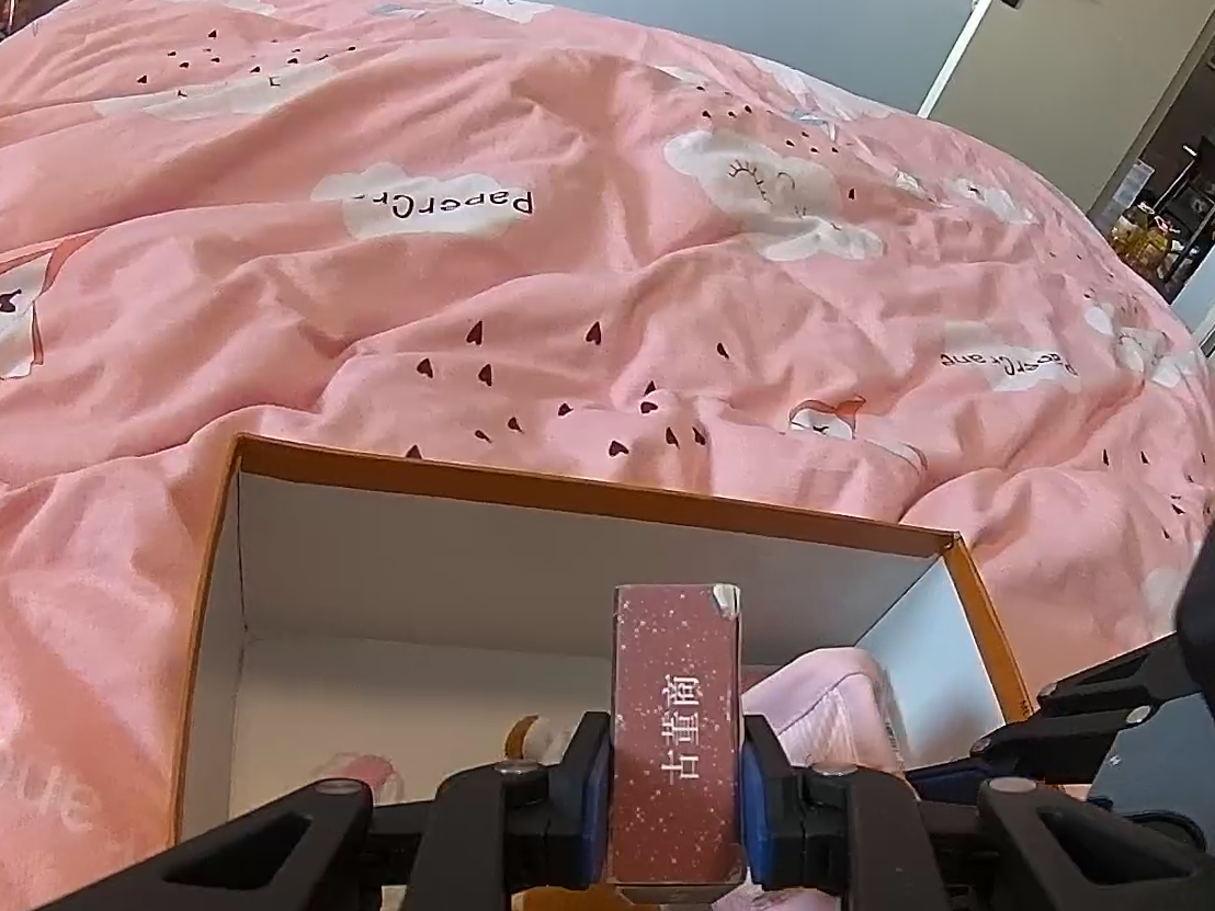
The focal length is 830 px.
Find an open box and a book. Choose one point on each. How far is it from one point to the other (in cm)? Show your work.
Open box: at (566, 490), depth ~ 28.6 cm
Book: at (677, 739), depth ~ 13.1 cm
Difference in the image plane ~ 6.3 cm
Depth difference = 28.6 - 13.1 = 15.5 cm
Distance = sqrt(difference in the image plane**2 + depth difference**2) = sqrt(6.3**2 + 15.5**2) = 16.7 cm
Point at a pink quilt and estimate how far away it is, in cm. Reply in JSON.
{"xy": [347, 268], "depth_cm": 46.5}
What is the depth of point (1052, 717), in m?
0.224
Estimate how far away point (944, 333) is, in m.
0.732
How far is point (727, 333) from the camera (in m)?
0.577
